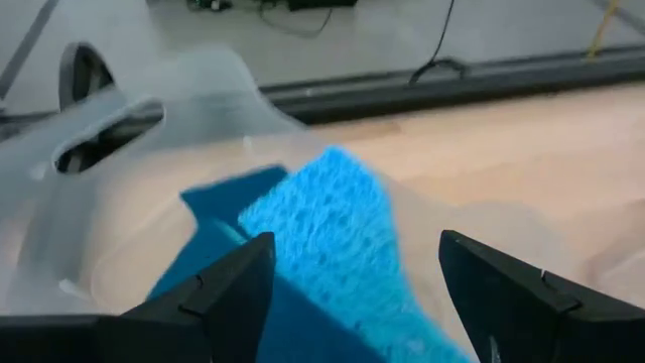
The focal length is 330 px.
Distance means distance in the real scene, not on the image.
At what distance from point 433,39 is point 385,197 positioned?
1991mm

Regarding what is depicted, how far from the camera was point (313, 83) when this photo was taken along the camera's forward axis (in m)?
1.591

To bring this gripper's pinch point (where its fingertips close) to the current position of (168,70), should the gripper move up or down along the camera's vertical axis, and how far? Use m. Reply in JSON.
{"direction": "up", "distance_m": 0.081}

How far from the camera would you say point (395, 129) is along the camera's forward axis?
25.8cm

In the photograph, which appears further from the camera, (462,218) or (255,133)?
(255,133)

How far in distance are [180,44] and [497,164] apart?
1.926m

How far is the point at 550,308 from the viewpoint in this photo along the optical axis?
0.197 ft

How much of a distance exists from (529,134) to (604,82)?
11.5 cm

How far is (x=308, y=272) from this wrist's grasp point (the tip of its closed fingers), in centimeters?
3.2

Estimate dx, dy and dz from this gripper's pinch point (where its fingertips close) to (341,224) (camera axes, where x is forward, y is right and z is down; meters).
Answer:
(0.029, -0.003, -0.003)

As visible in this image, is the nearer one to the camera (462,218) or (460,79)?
(462,218)

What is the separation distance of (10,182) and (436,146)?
0.855 ft

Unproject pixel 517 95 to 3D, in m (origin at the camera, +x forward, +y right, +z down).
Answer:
(0.286, 0.170, -0.080)

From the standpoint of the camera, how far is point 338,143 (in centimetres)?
24.6

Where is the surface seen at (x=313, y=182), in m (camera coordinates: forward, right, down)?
(0.152, -0.005, -0.002)

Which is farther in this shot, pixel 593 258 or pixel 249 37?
pixel 249 37

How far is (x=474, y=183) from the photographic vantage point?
0.229m

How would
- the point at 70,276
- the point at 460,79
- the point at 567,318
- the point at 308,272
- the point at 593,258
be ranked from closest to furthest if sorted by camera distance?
the point at 567,318 → the point at 308,272 → the point at 70,276 → the point at 593,258 → the point at 460,79

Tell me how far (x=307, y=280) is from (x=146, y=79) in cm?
13.3

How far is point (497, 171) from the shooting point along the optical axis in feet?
0.775

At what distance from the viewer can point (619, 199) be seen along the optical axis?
22.6cm

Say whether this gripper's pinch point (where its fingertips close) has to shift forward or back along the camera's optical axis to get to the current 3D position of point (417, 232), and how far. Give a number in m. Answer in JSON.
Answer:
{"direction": "forward", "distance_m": 0.094}

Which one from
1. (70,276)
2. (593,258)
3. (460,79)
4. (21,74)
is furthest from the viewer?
(21,74)

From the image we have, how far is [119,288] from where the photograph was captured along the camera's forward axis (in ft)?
0.584

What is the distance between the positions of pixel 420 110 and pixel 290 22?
6.245 feet

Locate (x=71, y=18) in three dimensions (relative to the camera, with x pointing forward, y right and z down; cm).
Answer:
(190.1, -149.5, -98.0)

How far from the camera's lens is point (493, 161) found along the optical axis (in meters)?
0.242
